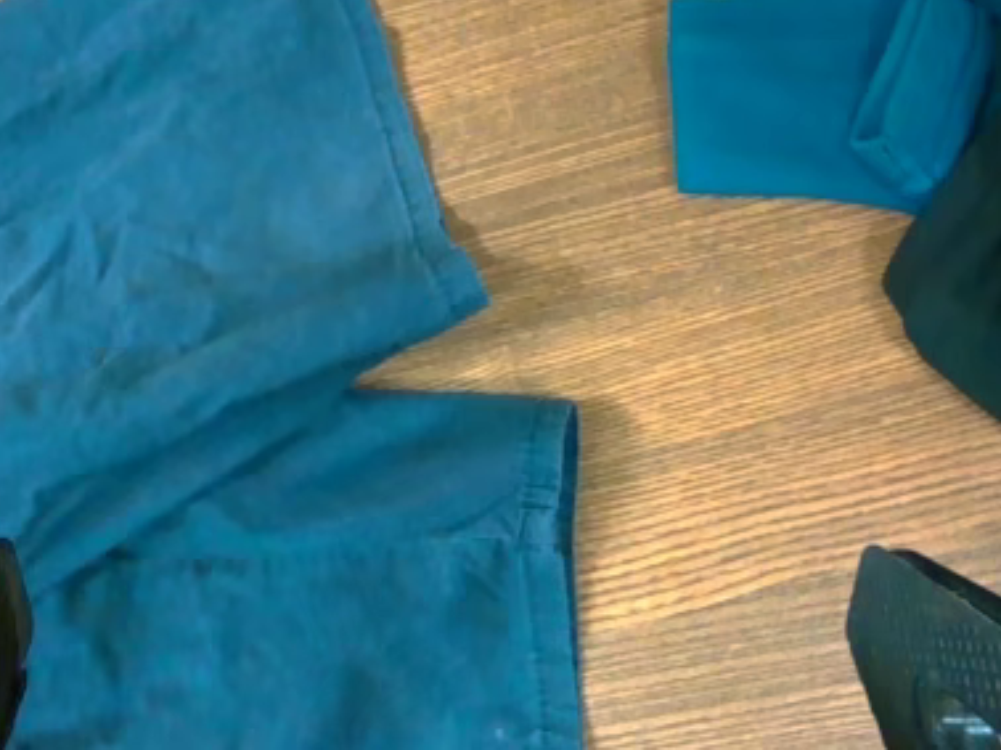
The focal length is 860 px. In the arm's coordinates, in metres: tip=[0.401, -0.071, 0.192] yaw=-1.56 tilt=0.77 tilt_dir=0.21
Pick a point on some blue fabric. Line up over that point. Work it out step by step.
Blue fabric: pixel (827, 62)
Going straight down, the gripper lands at: (575, 570)
Error right in the picture ≈ 0.097 m
Error up in the picture ≈ 0.172 m
Picture right, in the arm's axes = (cos(yaw), sin(yaw)) = (cos(-1.56), sin(-1.56)) = (0.011, -1.000)
Picture up, in the arm's axes = (-sin(yaw), cos(yaw)) = (1.000, 0.011)
Move = error right · picture right + error up · picture up = 0.097 · (0.011, -1.000) + 0.172 · (1.000, 0.011) = (0.173, -0.095) m
Target = tip + move = (0.401, -0.071) + (0.173, -0.095) = (0.574, -0.166) m
Distance to move = √(0.173² + (-0.095)²) = 0.197 m
Lined up to begin with (within 0.02 m)? 0.197 ≥ 0.02, so no
